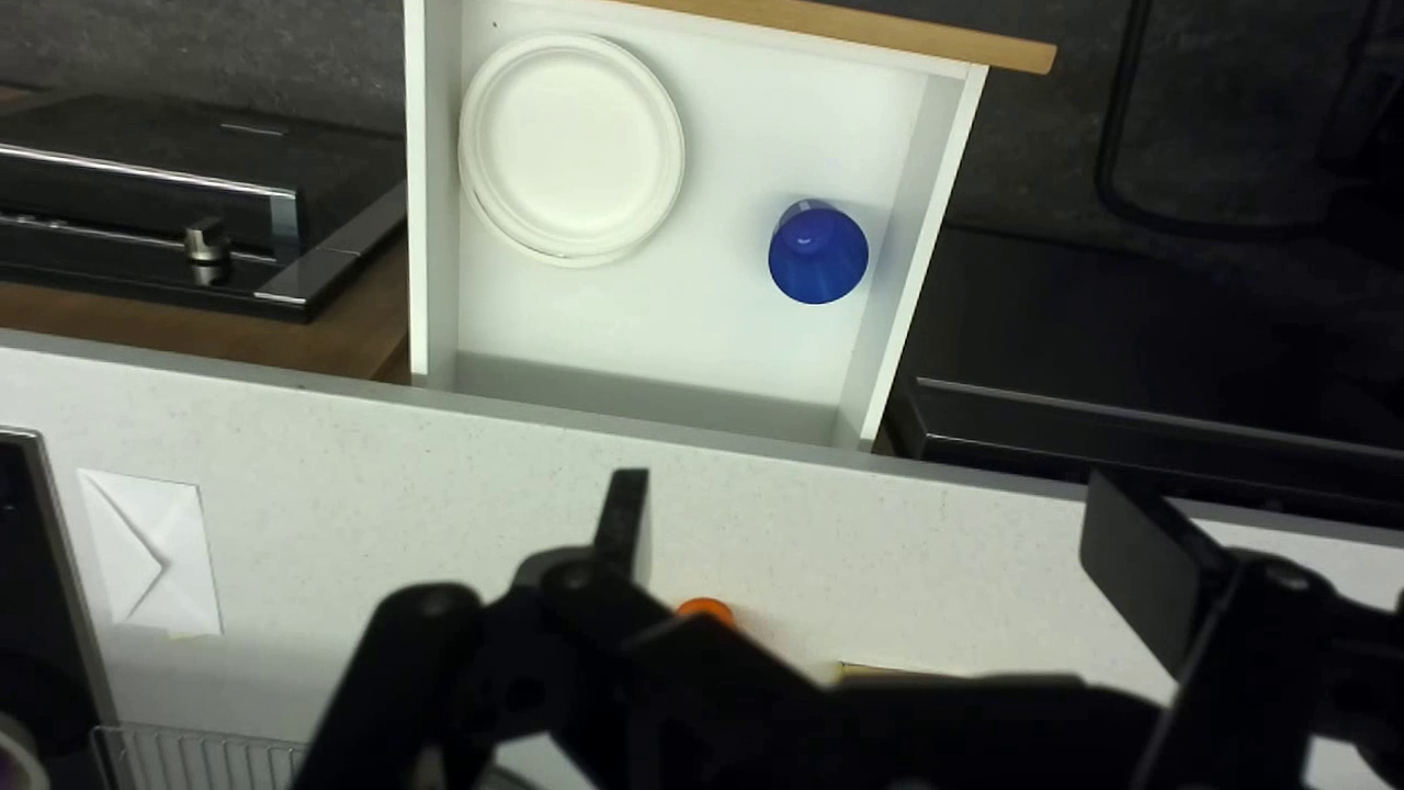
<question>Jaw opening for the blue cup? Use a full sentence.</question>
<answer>Measured across, the blue cup comes to 7.6 cm.</answer>
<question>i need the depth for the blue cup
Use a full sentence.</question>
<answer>The distance between the lens and the blue cup is 60.7 cm.</answer>
